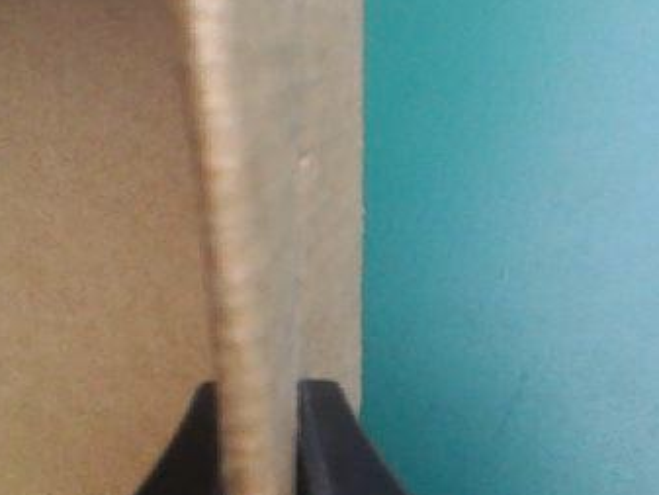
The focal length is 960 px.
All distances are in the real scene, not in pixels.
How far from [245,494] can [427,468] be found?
0.282m

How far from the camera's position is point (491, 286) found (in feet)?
1.239

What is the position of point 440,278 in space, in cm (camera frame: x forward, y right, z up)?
(38.3, 4.3, -1.2)

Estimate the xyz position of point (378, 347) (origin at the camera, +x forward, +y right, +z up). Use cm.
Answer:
(38.2, 1.9, -3.9)

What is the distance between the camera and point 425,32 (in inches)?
16.40

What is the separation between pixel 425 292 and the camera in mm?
383

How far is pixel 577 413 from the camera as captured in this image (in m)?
0.358

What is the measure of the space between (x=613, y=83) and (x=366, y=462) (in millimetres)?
322

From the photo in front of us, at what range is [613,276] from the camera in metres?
0.368

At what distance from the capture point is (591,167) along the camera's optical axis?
382 millimetres

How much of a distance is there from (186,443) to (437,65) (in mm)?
330

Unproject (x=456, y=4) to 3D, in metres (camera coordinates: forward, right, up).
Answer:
(0.416, 0.054, 0.104)

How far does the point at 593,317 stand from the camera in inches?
14.40

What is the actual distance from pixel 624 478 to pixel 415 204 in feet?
0.413

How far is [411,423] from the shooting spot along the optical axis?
0.370 m

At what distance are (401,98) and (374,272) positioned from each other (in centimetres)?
7.7

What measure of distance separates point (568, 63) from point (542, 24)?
0.069 feet

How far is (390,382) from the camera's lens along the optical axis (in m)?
0.377
